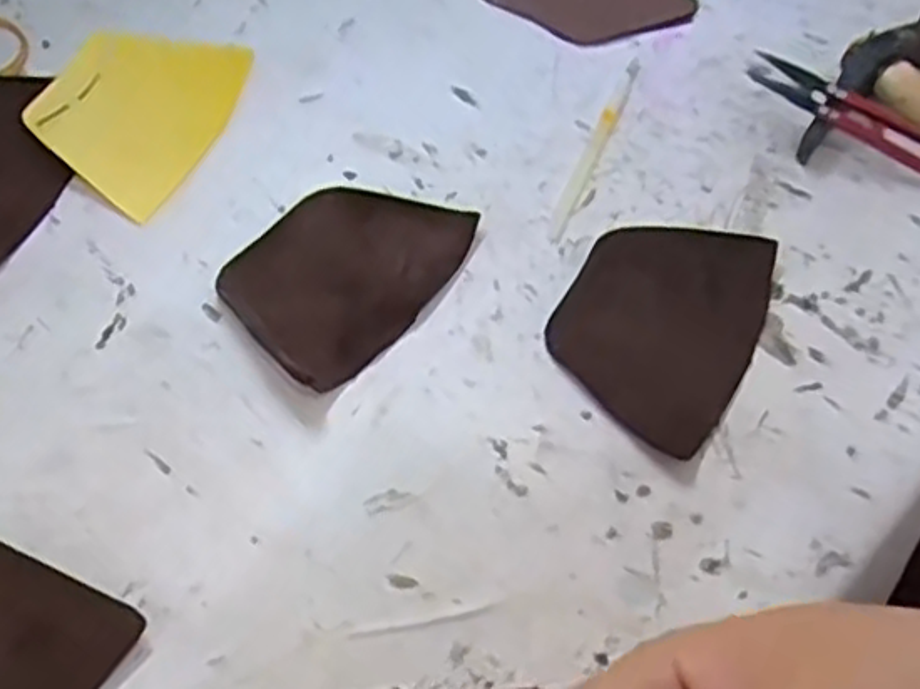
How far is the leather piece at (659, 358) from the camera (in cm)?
37.1
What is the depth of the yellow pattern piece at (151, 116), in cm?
42.7
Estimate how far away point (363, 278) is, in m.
0.37
